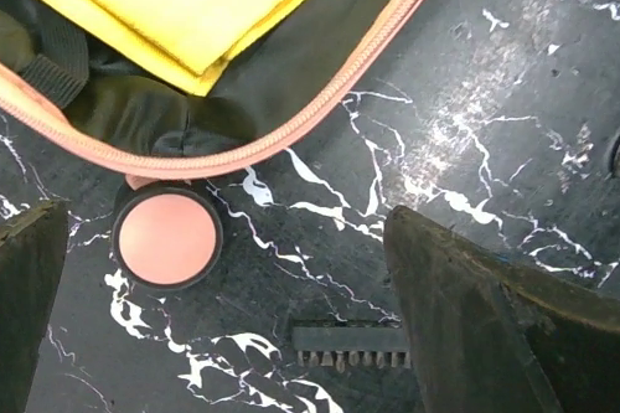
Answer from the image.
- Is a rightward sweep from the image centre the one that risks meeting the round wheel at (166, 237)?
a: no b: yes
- a
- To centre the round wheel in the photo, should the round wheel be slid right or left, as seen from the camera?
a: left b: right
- b
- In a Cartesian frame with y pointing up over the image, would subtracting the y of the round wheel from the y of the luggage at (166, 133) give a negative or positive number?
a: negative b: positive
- b
